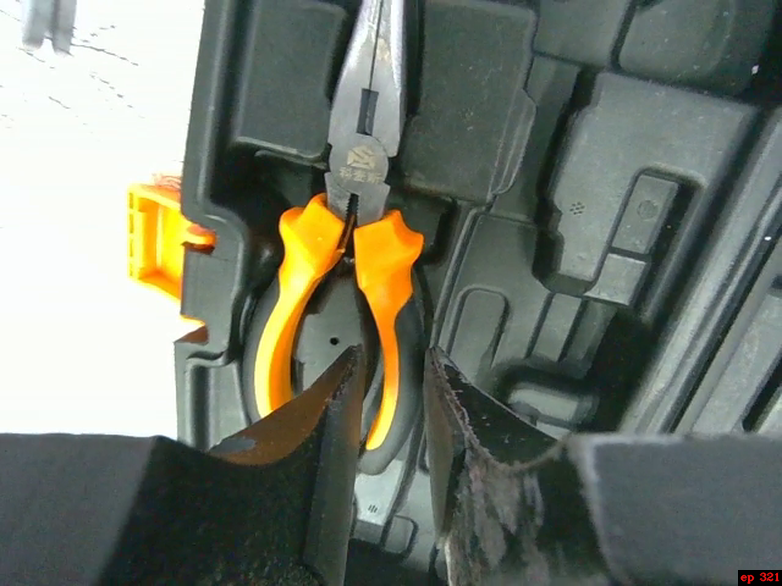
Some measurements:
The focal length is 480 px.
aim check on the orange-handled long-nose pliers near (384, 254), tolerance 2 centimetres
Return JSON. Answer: {"result": false}
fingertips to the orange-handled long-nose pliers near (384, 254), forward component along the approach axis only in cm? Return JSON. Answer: {"result_cm": 1.0}
